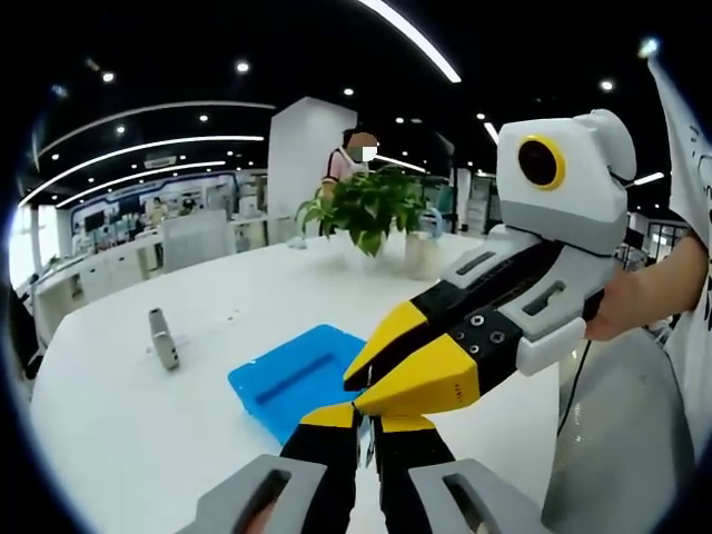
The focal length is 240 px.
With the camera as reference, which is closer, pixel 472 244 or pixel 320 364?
pixel 320 364

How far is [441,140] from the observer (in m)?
1.616

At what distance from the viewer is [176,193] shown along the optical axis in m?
3.375

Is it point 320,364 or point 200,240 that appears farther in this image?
point 200,240

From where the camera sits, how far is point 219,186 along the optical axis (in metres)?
3.996

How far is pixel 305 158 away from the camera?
2849mm

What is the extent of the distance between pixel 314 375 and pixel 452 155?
205.1 centimetres

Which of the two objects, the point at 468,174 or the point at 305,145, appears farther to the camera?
the point at 468,174

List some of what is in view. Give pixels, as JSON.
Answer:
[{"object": "tweezers", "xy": [365, 442]}]

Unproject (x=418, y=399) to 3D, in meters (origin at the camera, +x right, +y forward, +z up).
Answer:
(0.019, 0.080, -0.041)

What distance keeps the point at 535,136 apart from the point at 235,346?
1.493ft

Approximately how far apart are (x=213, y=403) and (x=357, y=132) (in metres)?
1.635

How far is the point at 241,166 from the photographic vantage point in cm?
415.8

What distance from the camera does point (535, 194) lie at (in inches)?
3.48

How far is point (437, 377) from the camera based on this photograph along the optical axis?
75mm

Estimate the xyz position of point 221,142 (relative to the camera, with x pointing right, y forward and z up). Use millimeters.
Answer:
(-3144, 3581, 3166)

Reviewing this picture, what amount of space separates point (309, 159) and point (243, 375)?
10.843 ft

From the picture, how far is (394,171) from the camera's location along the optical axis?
642mm
